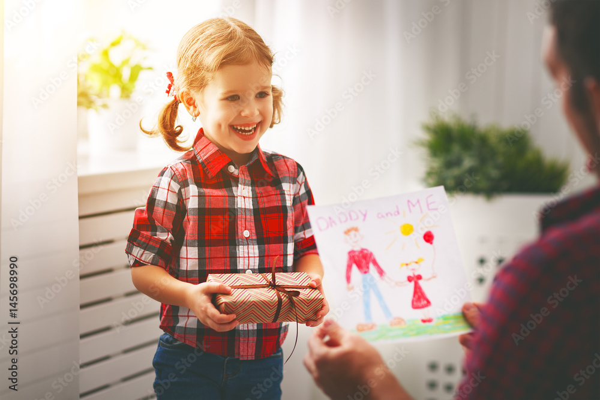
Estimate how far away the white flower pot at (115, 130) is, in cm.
145.8
